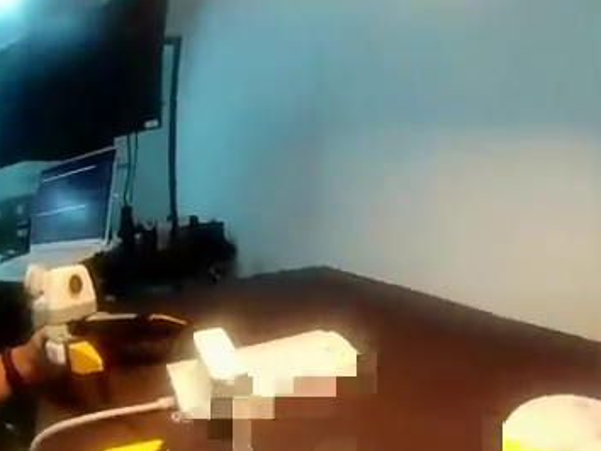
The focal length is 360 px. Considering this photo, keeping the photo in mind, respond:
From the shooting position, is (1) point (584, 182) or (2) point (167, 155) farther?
(2) point (167, 155)

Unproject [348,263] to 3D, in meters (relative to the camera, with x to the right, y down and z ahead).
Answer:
(0.126, 0.099, 0.929)

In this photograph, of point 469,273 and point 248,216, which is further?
point 248,216

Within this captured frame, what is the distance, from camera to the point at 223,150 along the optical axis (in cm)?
166.7

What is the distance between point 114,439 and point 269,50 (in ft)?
4.286

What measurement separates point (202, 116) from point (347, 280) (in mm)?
1487

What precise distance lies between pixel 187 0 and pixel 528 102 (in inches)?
99.56

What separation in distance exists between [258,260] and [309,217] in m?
0.416

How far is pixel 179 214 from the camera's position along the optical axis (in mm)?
2551

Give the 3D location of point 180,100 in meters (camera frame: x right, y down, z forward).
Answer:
(-0.861, -0.921, 2.391)

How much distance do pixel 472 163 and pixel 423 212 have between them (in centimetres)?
15.4

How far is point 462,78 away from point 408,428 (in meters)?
0.609

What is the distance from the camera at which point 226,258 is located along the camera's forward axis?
1582 mm

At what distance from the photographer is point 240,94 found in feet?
4.826

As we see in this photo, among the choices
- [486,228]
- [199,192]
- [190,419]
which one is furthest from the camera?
[199,192]

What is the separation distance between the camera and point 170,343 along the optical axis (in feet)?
1.581

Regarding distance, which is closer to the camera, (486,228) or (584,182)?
(584,182)

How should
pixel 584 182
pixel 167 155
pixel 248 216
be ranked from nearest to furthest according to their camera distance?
pixel 584 182, pixel 248 216, pixel 167 155

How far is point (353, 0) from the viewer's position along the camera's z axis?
2.746 ft

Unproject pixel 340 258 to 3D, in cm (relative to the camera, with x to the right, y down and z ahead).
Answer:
(10.7, 8.9, 96.1)

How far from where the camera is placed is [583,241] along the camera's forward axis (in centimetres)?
42.7

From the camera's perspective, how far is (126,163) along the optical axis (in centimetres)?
249.1

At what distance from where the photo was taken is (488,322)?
526mm
